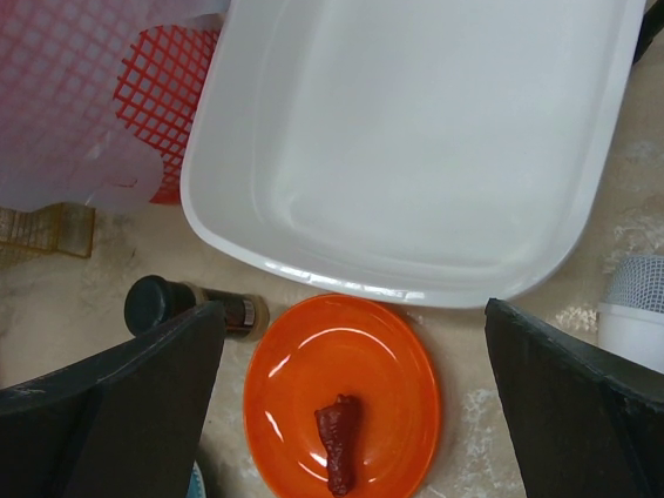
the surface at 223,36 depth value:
0.355 metres
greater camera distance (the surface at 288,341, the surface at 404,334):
The surface at 288,341
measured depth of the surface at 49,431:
0.069 metres
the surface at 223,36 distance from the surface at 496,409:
0.327 metres
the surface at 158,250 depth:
0.457 metres
